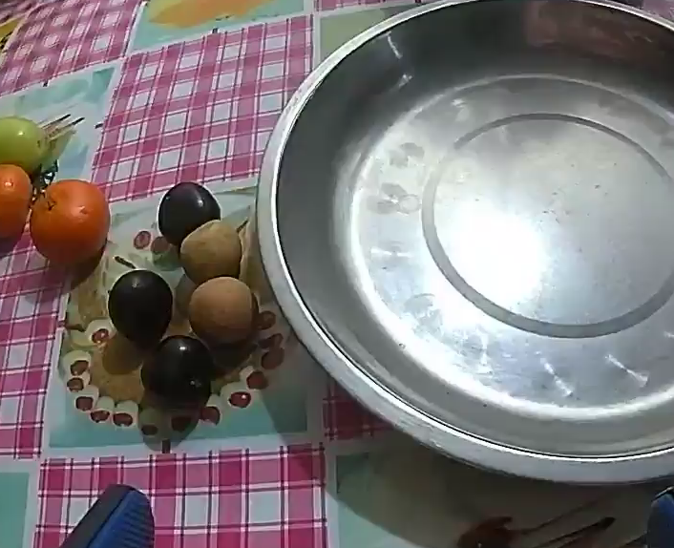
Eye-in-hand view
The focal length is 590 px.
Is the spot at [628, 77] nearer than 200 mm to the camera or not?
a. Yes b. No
b
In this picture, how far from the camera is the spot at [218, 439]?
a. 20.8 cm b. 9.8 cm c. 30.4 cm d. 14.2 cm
a
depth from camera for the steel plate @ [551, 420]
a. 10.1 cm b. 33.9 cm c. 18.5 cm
c
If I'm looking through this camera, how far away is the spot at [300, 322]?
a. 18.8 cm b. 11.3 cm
a
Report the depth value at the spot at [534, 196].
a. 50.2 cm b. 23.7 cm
b
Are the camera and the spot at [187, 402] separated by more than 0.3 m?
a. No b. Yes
a
